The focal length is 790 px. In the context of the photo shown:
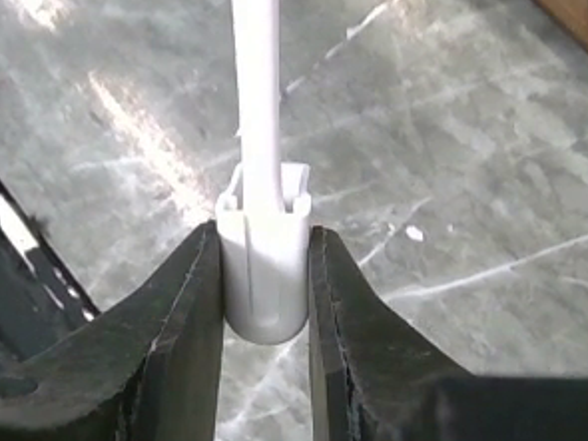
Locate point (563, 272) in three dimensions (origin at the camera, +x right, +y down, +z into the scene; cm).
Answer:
(11.4, 2.1, 33.4)

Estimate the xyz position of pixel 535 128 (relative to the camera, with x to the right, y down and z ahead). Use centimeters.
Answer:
(10.3, -3.9, 33.4)

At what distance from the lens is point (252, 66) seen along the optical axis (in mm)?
118

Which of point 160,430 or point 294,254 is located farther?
point 294,254

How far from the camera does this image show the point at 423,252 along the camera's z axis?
0.343 meters

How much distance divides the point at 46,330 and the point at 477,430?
36.0 centimetres

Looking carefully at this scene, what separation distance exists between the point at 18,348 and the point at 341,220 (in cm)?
16.2

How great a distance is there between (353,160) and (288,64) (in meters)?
0.052

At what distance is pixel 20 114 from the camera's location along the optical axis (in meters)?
0.370

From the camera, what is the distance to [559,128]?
1.089ft

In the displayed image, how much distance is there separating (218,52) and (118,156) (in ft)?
0.219

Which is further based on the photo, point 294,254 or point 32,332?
point 32,332

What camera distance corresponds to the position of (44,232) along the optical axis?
370mm

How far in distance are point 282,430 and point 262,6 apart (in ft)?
0.892

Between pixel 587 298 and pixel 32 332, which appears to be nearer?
pixel 587 298

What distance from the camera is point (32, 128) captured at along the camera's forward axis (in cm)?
36.9

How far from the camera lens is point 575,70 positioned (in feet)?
1.082

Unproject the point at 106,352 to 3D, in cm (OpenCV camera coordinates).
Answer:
(-2.1, 1.4, 8.8)

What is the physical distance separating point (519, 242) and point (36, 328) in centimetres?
22.2

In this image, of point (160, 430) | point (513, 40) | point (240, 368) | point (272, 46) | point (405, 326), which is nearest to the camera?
point (160, 430)

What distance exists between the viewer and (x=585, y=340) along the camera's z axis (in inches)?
13.16

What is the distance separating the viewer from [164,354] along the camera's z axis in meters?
0.086

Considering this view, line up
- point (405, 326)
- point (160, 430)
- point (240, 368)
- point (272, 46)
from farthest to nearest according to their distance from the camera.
point (240, 368), point (272, 46), point (405, 326), point (160, 430)
